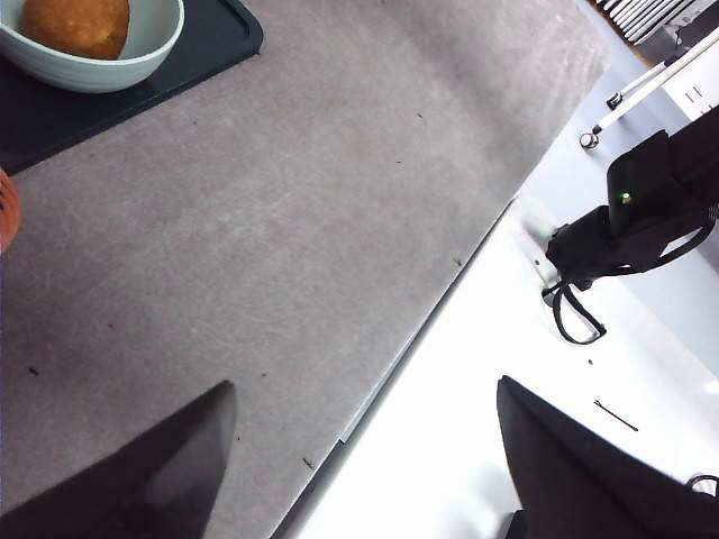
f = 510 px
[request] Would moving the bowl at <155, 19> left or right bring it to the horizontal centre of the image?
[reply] Right.
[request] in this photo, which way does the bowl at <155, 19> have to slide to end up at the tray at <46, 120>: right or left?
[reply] Left.
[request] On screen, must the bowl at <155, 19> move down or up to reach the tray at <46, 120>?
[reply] Down.
